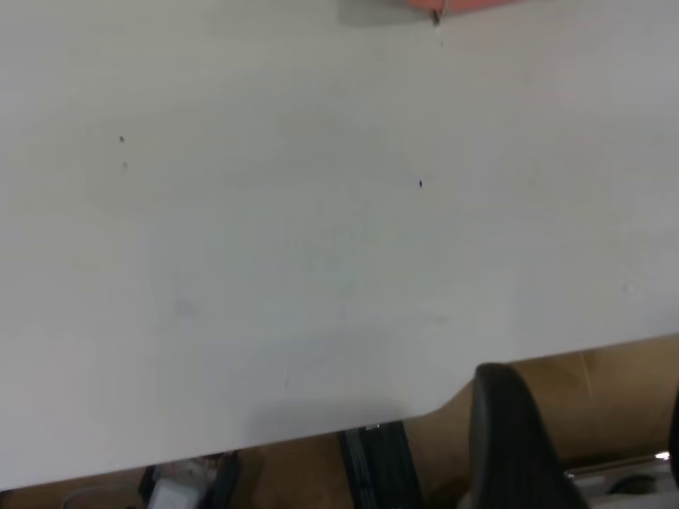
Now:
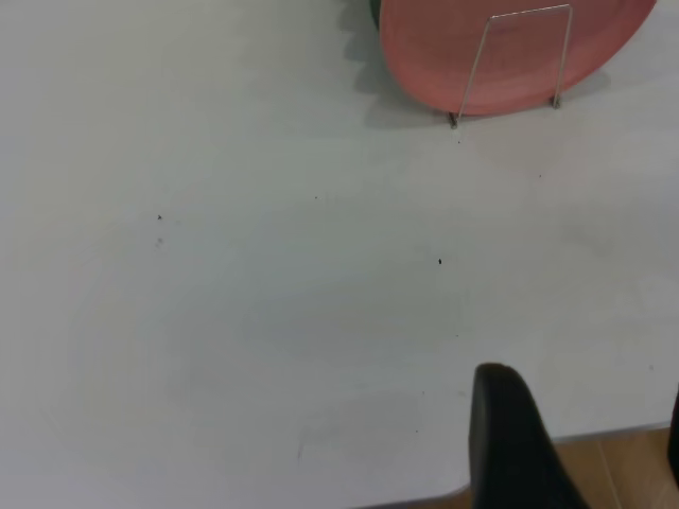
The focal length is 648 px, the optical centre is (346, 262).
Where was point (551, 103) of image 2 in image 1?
out of view
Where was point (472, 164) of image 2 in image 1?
[456, 70]
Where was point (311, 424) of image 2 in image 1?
[298, 354]
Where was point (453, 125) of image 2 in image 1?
[436, 22]
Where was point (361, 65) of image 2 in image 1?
out of view
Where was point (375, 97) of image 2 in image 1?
out of view
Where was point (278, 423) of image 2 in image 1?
[266, 353]
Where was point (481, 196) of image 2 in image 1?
[464, 108]
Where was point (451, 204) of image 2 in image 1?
[433, 117]
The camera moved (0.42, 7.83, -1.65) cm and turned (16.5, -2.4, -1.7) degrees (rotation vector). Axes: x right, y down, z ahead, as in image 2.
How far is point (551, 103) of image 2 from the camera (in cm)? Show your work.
In image 1: out of view, so can't triangulate
Depth by eye: about 52.5 cm
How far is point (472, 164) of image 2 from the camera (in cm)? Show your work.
In image 1: (456, 70)
Lens distortion: small
Without the rotation = (456, 70) rotated by (-16.5, 2.4, 1.7) degrees = (482, 265)
Shift in y = 265 - 164 = 101 px
Pixels from centre = 265 - 262 = 3 px
Depth = (focal length * move down - pixels from centre * move ahead) / shift = (648 * 7.83 - 3 * (-1.65)) / 101 = (5073.84 - (-4.95)) / 101 = 5078.79 / 101 = 50.3 cm
